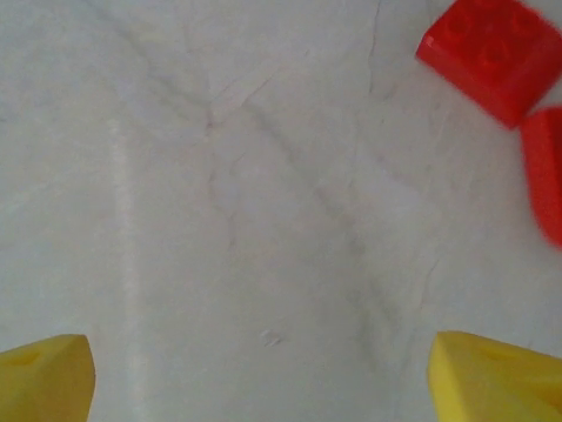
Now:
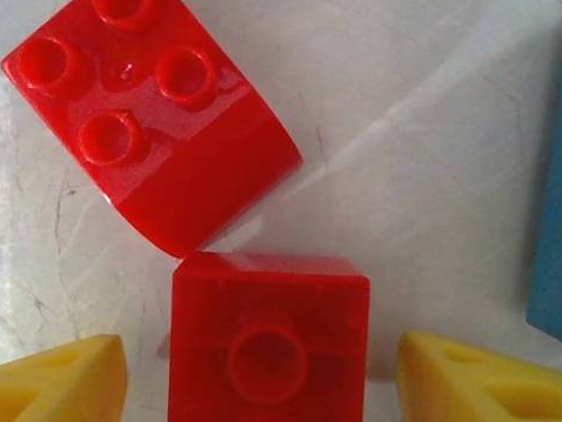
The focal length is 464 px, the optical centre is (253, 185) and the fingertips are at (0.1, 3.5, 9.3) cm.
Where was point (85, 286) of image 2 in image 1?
[452, 154]
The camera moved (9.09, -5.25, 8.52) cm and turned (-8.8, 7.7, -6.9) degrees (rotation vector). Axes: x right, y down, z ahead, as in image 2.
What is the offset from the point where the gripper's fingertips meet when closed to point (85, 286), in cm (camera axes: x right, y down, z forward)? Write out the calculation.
In image 1: (452, 154)
Lens distortion: small
With the camera's turn undone = (452, 154) rotated by (8.8, -7.7, 6.9) degrees = (391, 104)
Disparity in x = 391 − 85 = 306 px
Pixels from centre = 391 − 253 = 138 px
Depth = (focal length × move right − pixels from centre × move ahead) ÷ disparity = (464 × 9.09 − 138 × 8.52) ÷ 306 = (4217.76 − 1175.76) ÷ 306 = 3042 ÷ 306 = 9.9 cm
Right of the camera = (x − centre x) × depth ÷ focal length = (85 − 253) × 9.9 ÷ 464 = -3.6 cm
Down from the camera = (y − centre y) × depth ÷ focal length = (286 − 185) × 9.9 ÷ 464 = 2.2 cm
Offset = (right, down, depth) − fingertips = (-3.6, 2.2, 9.9) − (0.1, 3.5, 9.3) = (-3.7, -1.3, 0.6) cm
Between the fingers? maybe
